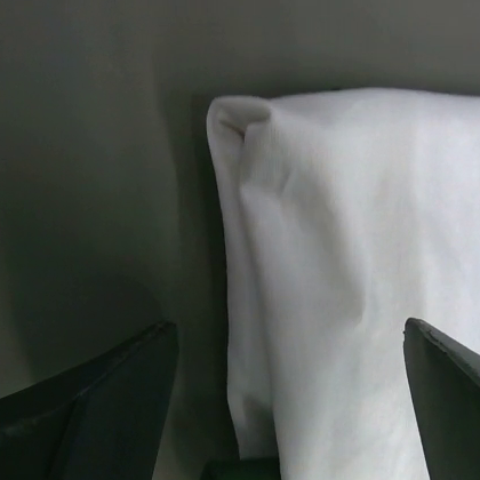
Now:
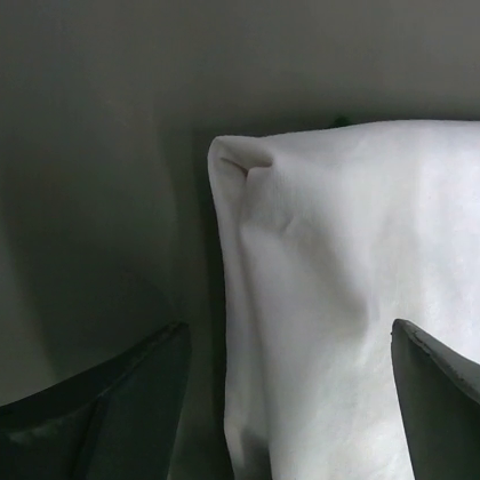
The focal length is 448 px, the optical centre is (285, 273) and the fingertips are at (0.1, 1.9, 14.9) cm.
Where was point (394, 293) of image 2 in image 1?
[392, 255]
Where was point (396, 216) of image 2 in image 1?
[391, 180]
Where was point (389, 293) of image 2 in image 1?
[386, 256]
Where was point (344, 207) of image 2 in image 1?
[341, 165]
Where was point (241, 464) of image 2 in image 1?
[245, 430]
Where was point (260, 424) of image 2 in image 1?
[262, 390]
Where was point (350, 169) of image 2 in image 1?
[345, 132]
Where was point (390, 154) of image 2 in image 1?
[384, 121]
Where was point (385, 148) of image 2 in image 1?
[379, 114]
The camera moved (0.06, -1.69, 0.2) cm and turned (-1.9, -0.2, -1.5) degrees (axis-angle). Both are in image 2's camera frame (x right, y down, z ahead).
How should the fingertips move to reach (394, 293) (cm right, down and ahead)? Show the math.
In image 1: (392, 255)
Lens distortion: small
With the camera's turn undone = (392, 255) rotated by (1.9, 0.2, 1.5) degrees = (394, 243)
Disparity in y = 243 − 293 = -50 px
Pixels from centre = 243 − 273 = -30 px
Depth = (focal length × move down − pixels from centre × move ahead) / disparity = (448 × (-1.69) − (-30) × 0.2) / (-50) = (-757.12 − (-6)) / (-50) = -751.12 / (-50) = 15.0 cm
Right of the camera = (x − centre x) × depth / focal length = (394 − 285) × 15.0 / 448 = 3.6 cm
Down from the camera = (y − centre y) × depth / focal length = (293 − 273) × 15.0 / 448 = 0.7 cm
Offset = (right, down, depth) − fingertips = (3.6, 0.7, 15.0) − (0.1, 1.9, 14.9) = (3.5, -1.2, 0.1) cm
Between the fingers? maybe
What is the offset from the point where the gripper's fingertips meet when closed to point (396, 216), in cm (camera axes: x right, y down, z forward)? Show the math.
In image 1: (391, 180)
Lens distortion: small
With the camera's turn undone = (391, 180) rotated by (1.9, 0.2, 1.5) degrees = (396, 167)
Disparity in y = 167 − 216 = -49 px
Pixels from centre = 167 − 273 = -106 px
Depth = (focal length × move down − pixels from centre × move ahead) / disparity = (448 × (-1.69) − (-106) × 0.2) / (-49) = (-757.12 − (-21.2)) / (-49) = -735.92 / (-49) = 15.0 cm
Right of the camera = (x − centre x) × depth / focal length = (396 − 285) × 15.0 / 448 = 3.7 cm
Down from the camera = (y − centre y) × depth / focal length = (216 − 273) × 15.0 / 448 = -1.9 cm
Offset = (right, down, depth) − fingertips = (3.7, -1.9, 15.0) − (0.1, 1.9, 14.9) = (3.6, -3.8, 0.1) cm
Between the fingers? no
